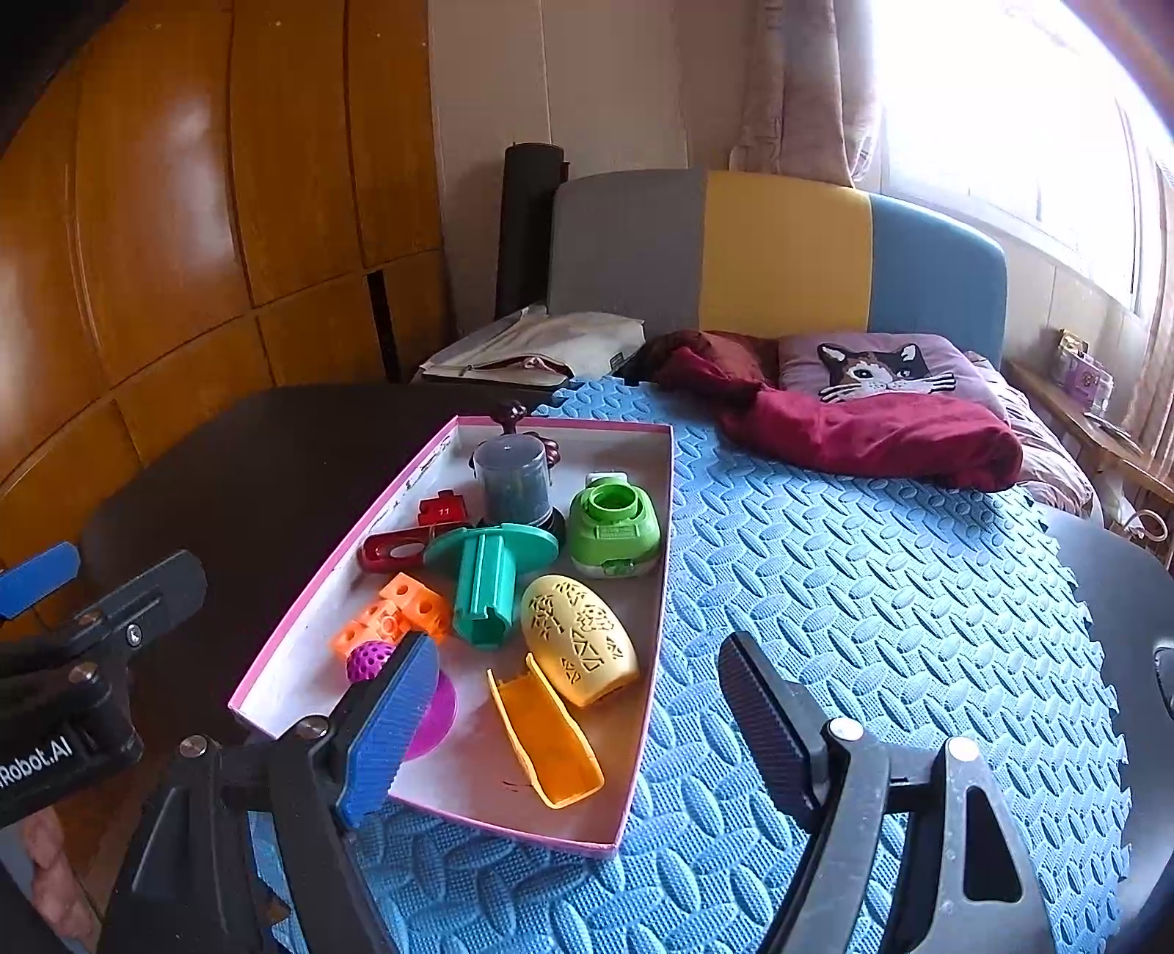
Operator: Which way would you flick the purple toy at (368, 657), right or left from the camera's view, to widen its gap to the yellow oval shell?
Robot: Left
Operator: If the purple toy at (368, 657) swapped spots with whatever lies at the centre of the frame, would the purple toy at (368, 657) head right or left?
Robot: Right
